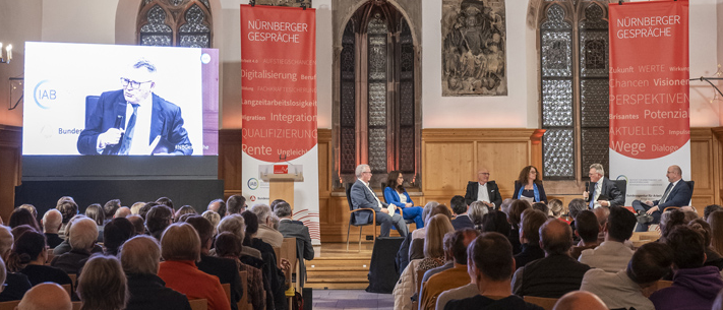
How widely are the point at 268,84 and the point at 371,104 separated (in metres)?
2.63

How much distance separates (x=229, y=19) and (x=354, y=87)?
7.85ft

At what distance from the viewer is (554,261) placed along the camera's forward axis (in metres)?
3.45

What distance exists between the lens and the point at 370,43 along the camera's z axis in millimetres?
12113

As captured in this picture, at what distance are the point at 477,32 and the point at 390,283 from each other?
4670mm

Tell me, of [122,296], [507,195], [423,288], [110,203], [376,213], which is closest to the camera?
[122,296]

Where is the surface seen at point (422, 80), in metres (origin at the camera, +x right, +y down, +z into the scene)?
(0.94, -1.14, 11.10)

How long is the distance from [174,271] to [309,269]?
18.6ft

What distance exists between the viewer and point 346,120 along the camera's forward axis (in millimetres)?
12084

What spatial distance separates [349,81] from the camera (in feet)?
39.7

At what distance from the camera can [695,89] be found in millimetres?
11037

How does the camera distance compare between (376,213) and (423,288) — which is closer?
(423,288)

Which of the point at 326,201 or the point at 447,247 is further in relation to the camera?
the point at 326,201

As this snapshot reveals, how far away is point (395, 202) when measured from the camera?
31.6 ft

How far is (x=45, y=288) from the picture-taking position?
2171 mm

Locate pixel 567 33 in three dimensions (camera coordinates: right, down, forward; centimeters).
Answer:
(341, -202, 1190)

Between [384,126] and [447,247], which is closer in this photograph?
[447,247]

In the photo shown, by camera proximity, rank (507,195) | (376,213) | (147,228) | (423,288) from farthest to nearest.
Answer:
1. (507,195)
2. (376,213)
3. (147,228)
4. (423,288)

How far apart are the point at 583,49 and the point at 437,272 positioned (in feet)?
30.0

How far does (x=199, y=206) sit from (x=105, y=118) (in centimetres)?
170

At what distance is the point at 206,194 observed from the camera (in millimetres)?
9787

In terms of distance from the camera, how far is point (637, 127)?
32.6ft

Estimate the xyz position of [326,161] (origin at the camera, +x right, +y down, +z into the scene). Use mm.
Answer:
(-536, 94, 11171)
